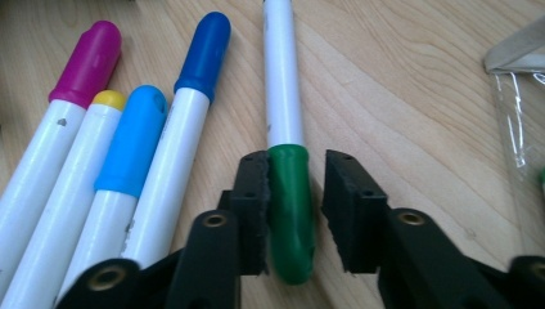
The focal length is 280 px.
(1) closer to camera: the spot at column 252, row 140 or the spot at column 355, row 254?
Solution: the spot at column 355, row 254
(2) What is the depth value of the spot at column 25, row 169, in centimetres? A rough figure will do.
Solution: 10 centimeters
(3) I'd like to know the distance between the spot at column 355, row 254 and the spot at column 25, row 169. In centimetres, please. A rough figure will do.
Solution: 12 centimeters
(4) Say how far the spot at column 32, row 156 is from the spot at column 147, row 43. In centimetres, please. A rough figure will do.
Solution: 7 centimeters
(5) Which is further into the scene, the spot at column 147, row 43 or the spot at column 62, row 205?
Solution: the spot at column 147, row 43
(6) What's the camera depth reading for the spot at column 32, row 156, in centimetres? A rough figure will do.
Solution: 10 centimeters
